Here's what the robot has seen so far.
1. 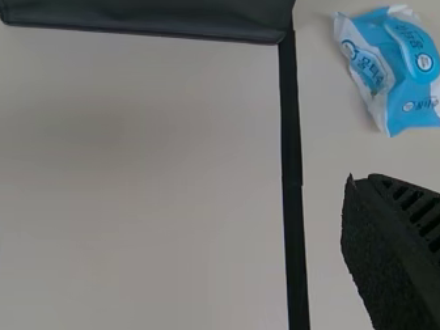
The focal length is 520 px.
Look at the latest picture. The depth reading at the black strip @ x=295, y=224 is 18.0 in.
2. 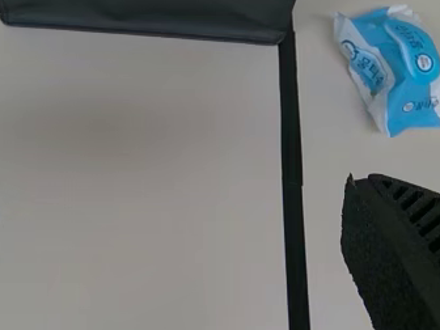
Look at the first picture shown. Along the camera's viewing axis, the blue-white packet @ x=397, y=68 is 18.5 in out.
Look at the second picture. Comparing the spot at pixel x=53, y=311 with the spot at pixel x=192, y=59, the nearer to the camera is the spot at pixel x=53, y=311.
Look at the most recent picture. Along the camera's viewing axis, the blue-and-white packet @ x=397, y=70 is 18.5 in out.
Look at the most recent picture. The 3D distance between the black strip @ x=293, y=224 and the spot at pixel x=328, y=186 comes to 2.0 in.
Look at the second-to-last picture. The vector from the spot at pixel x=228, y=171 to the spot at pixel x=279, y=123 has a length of 2.9 in.
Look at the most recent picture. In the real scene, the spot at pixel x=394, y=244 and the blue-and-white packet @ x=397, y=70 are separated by 16.3 in, point to point.
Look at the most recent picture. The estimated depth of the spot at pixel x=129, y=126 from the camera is 18.9 in.
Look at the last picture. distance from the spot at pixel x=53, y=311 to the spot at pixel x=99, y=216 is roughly 3.4 in
